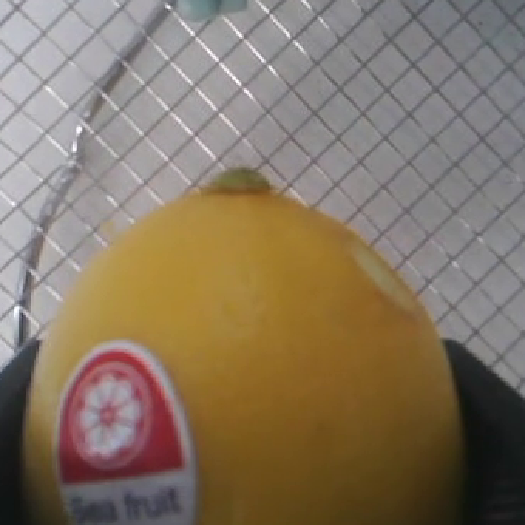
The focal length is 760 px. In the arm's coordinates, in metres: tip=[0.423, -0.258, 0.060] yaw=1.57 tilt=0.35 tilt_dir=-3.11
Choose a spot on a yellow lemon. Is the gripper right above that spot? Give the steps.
Yellow lemon: at (252, 382)
Spot straight below the gripper: (244, 393)
Gap right in the image ≈ 0.001 m
Gap up in the image ≈ 0.012 m
Image right, in the arm's axes = (cos(yaw), sin(yaw)) = (cos(1.57), sin(1.57)) = (0.001, 1.000)
Image up, in the arm's axes = (-sin(yaw), cos(yaw)) = (-1.000, 0.001)
Move = gap right × image right + gap up × image up = 0.001 × (0.001, 1.000) + 0.012 × (-1.000, 0.001) = (-0.012, 0.001) m
New position = tip + move = (0.423, -0.258) + (-0.012, 0.001) = (0.411, -0.257) m
Distance to move = √((-0.012)² + 0.001²) = 0.012 m
Lined up (within 0.02 m)? 0.012 < 0.02, so yes
